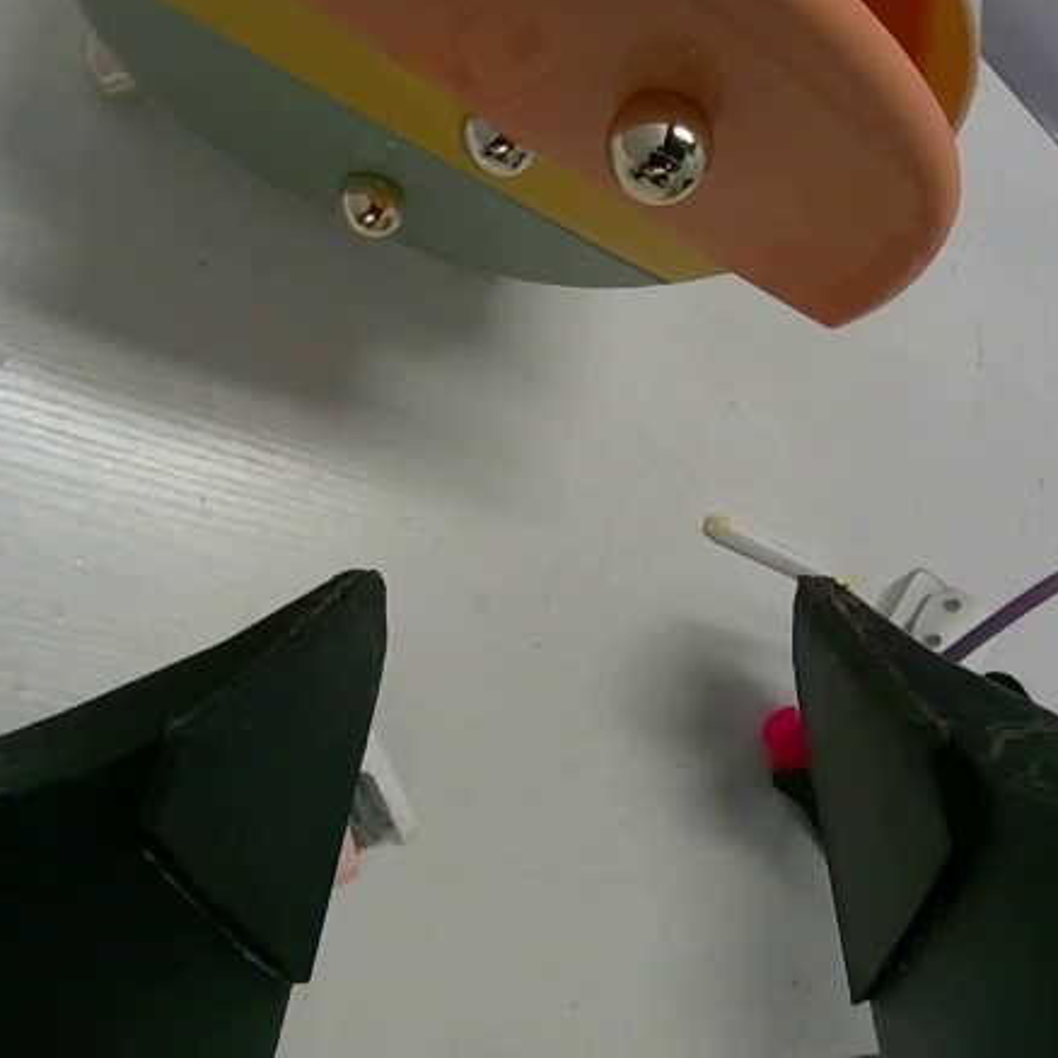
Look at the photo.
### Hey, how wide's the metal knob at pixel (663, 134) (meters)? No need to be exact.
0.02 m.

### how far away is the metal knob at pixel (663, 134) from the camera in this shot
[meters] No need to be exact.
0.19 m.

